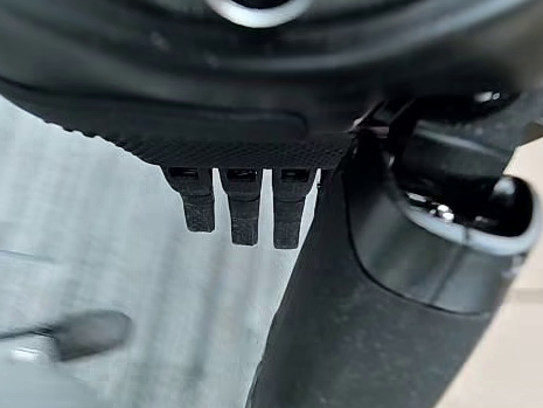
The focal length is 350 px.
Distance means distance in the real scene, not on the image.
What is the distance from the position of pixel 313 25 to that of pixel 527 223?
48 mm

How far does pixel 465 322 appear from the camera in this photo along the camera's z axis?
61 millimetres

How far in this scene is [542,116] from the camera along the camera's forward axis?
6.3 centimetres

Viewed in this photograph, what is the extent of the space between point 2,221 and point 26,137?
0.418 feet

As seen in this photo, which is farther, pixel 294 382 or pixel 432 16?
pixel 294 382

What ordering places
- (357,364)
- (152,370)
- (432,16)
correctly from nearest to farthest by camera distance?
1. (432,16)
2. (357,364)
3. (152,370)

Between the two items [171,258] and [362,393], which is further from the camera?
[171,258]

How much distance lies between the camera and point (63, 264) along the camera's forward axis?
0.524 metres

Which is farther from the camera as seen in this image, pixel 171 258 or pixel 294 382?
pixel 171 258

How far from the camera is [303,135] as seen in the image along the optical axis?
0.211 feet

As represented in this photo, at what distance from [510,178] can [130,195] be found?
22.64 inches

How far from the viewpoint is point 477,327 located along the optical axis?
0.061 metres

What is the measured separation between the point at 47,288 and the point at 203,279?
0.226m

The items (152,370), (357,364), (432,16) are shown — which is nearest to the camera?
(432,16)

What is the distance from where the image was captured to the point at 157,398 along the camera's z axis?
0.539 metres

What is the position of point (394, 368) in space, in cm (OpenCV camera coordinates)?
(2.3, 3.2, 6.6)

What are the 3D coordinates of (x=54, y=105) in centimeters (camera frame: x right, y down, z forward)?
(-3.6, -1.6, 6.0)

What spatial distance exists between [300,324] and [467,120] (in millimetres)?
49

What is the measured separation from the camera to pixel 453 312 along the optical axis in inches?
2.36

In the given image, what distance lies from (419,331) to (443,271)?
13 millimetres

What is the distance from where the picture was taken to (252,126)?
0.202 ft

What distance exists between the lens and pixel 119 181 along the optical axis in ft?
1.873

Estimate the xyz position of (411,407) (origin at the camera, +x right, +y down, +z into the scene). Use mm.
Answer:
(28, 41, 69)
